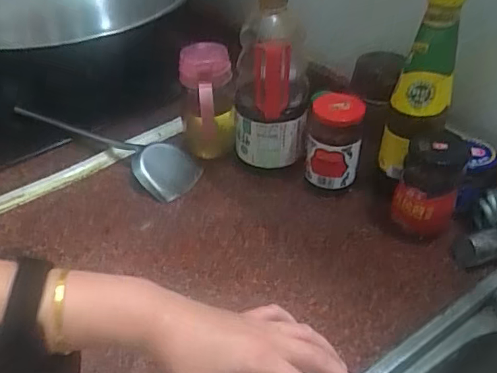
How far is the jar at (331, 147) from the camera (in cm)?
68.4
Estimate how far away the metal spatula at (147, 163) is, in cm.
81.9
